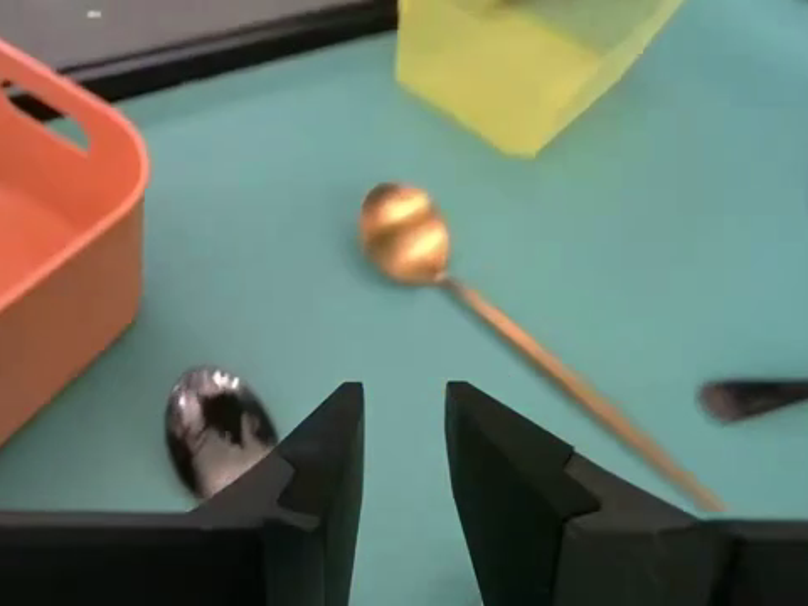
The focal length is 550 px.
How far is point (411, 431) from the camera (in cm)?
22.8
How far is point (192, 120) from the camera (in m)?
0.308
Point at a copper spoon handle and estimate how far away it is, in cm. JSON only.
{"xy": [600, 406], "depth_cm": 24.6}
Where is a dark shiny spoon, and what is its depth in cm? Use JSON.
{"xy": [741, 398], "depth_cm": 26.2}
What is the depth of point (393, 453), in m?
0.222
